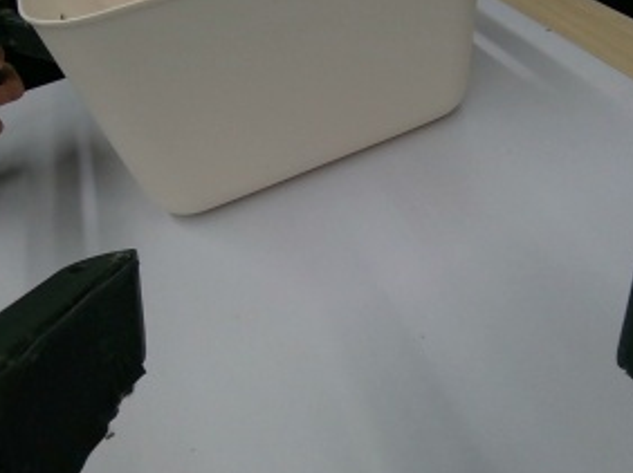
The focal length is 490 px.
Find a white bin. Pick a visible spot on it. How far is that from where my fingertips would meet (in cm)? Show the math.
Where the fingertips would meet: pixel (369, 266), depth ≈ 11.2 cm
White bin: pixel (250, 66), depth ≈ 26.4 cm
Forward = object depth − fingertip depth = 26.4 − 11.2 = 15.2 cm
Right of the fingertips ≈ -5.2 cm
Down from the fingertips ≈ -9.7 cm
Total distance = √(forward² + right² + down²) = √(15.2² + (-5.2)² + (-9.7)²) = 18.8 cm
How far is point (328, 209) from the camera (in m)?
0.317
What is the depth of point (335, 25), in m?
0.268
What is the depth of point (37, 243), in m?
0.342
